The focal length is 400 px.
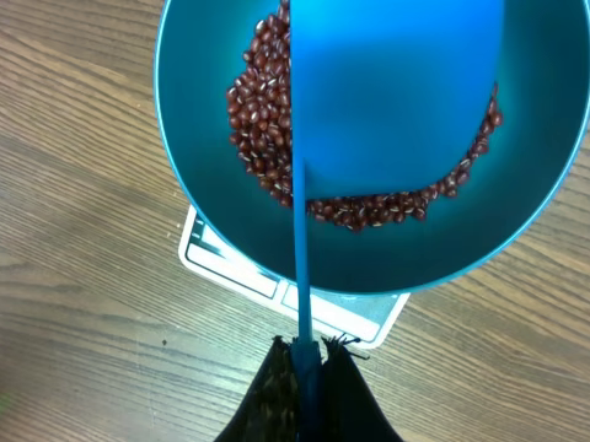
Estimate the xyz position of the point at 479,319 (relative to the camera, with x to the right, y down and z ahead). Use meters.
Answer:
(0.125, 0.067, 0.261)

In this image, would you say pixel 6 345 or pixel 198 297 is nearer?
pixel 198 297

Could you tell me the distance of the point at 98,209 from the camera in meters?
0.303

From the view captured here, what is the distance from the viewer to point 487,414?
10.80 inches

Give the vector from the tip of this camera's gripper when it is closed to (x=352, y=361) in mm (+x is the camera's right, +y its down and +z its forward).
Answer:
(6, -6, -15)

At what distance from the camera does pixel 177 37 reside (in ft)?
0.549

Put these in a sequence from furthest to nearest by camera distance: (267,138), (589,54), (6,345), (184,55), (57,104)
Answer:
(6,345) > (57,104) > (267,138) > (184,55) > (589,54)

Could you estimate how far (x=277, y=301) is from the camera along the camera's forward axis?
27.2 centimetres

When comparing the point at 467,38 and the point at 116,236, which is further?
the point at 116,236

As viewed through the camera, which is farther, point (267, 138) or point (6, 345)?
point (6, 345)

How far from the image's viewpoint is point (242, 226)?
186 mm

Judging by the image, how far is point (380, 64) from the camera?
78mm

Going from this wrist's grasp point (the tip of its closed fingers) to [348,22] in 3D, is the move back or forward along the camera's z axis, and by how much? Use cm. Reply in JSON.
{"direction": "back", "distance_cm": 1.9}

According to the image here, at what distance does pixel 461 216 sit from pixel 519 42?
0.081 meters

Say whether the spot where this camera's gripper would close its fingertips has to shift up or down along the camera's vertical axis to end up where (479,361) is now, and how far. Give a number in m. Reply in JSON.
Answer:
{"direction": "down", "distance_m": 0.063}

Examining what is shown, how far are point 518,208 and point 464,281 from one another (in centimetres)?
11.4

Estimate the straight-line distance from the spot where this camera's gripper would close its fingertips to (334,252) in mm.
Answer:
106

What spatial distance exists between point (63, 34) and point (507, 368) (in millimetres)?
380

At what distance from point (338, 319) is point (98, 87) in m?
0.229

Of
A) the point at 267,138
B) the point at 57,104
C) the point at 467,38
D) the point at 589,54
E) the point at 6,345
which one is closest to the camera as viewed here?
the point at 467,38

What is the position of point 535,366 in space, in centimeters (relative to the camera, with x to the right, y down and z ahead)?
(16.4, 9.9, 26.0)

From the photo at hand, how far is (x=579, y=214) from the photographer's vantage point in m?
0.234

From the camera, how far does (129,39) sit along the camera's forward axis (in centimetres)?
27.0

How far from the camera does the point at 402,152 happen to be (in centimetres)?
8.9

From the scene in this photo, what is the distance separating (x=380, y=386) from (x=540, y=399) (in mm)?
110

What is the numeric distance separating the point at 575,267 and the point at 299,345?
23.9 cm

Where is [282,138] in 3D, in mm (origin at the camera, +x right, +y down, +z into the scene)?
(-6, -44, 210)
